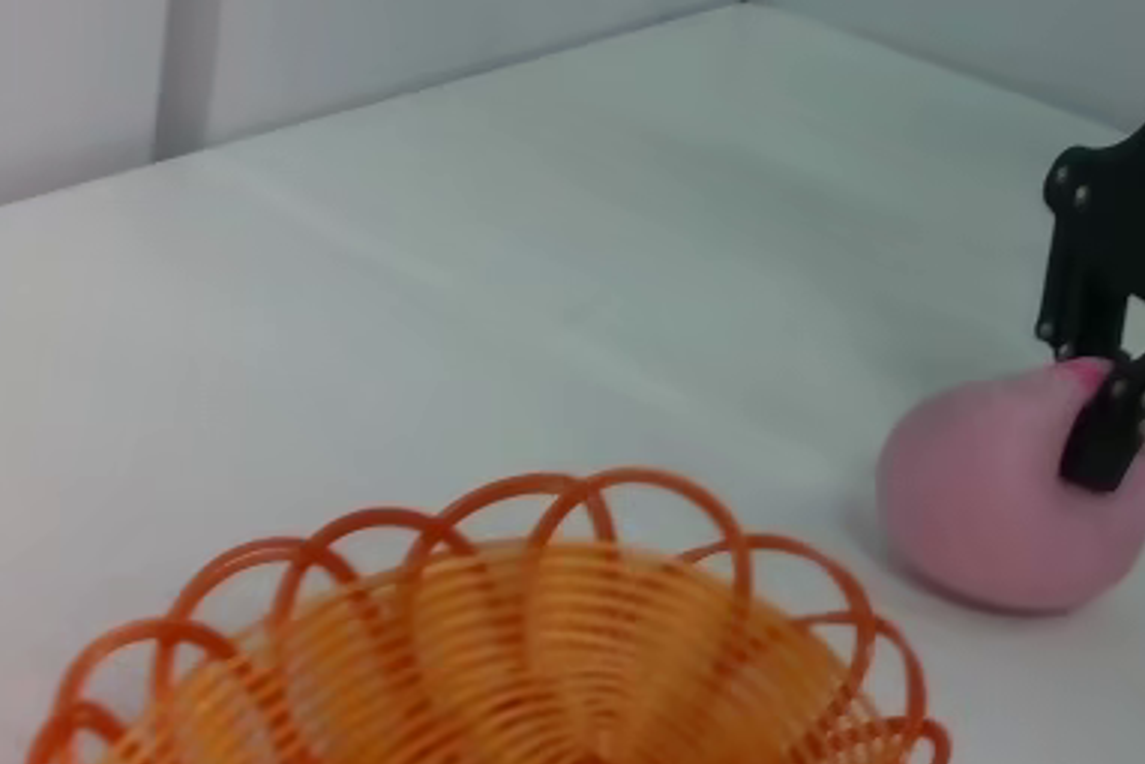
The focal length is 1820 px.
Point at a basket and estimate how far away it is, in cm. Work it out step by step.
Pixel: (541, 744)
Opposite edges: (55, 713), (924, 713)
Apparent size = 924 - 55 = 869 px
Physical size ≈ 15.3 cm
Depth = focal length · physical size / apparent size = 1820 · 15.3 / 869 = 32.0 cm
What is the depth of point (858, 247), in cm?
64.4
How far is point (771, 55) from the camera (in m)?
0.837
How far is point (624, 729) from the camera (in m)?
0.344
